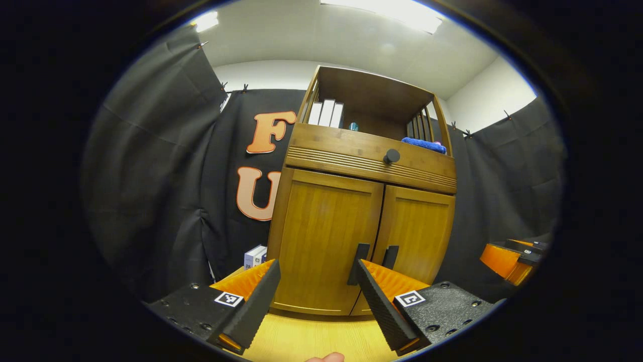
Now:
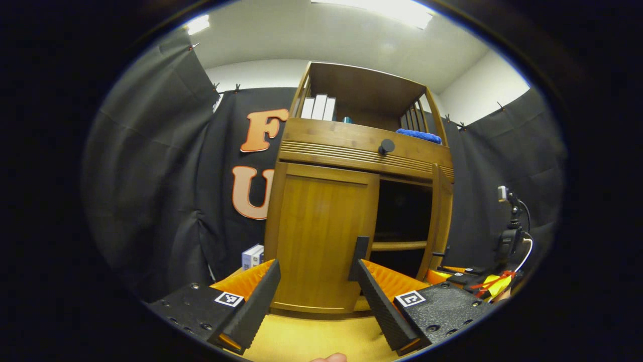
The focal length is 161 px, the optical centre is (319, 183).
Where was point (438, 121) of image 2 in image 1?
[444, 129]
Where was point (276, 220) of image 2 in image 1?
[280, 224]
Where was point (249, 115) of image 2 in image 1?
[256, 116]
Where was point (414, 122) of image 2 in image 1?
[420, 129]
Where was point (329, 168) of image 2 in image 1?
[335, 175]
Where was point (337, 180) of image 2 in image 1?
[341, 187]
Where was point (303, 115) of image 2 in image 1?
[311, 121]
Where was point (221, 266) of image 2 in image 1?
[222, 264]
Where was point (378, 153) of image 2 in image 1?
[383, 162]
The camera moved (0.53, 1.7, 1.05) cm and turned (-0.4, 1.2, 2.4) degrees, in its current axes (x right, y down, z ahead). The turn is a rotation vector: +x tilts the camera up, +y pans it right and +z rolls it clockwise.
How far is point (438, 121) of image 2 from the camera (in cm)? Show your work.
In image 1: (444, 129)
Lens distortion: too large to triangulate
Depth ≈ 47.3 cm
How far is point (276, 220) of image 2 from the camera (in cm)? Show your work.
In image 1: (280, 224)
Lens distortion: too large to triangulate
Depth ≈ 39.4 cm
